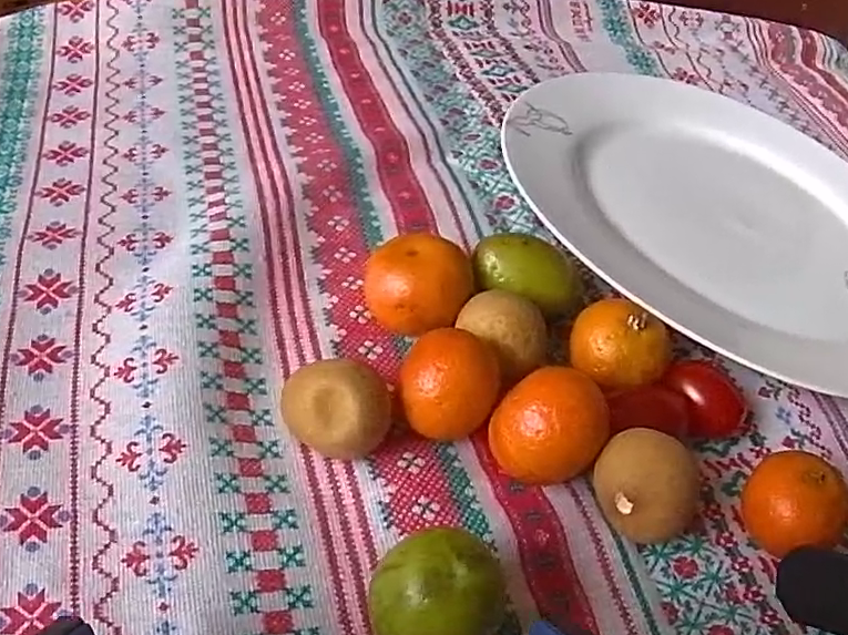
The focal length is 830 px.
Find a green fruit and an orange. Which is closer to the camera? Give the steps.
Green fruit: at (436, 601), depth ~ 16.3 cm
Orange: at (552, 420), depth ~ 19.7 cm
Depths: 16.3 < 19.7
Answer: green fruit
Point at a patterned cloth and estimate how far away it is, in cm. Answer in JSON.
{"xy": [109, 215], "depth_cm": 28.0}
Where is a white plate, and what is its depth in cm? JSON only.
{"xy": [701, 205], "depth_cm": 29.7}
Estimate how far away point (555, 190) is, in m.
0.28
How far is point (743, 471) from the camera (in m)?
0.22
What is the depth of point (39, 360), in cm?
23.5
